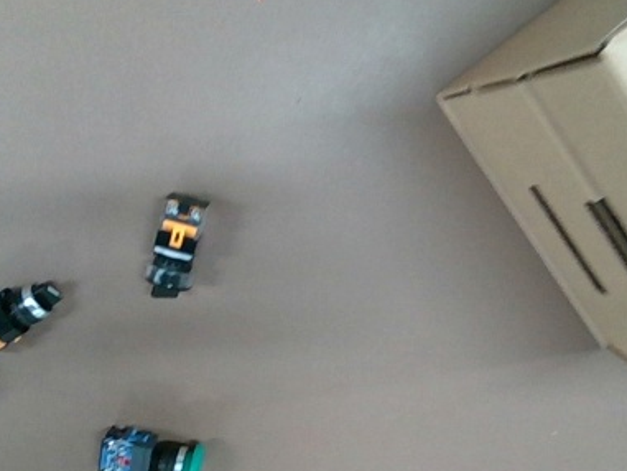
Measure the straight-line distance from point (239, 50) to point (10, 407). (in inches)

13.1 inches

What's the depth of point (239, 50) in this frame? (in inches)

18.3 inches

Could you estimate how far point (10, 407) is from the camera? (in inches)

19.4 inches

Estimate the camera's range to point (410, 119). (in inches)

18.8 inches

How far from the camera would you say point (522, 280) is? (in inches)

19.7 inches

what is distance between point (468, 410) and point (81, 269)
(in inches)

12.9 inches

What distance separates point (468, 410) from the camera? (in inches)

20.3 inches

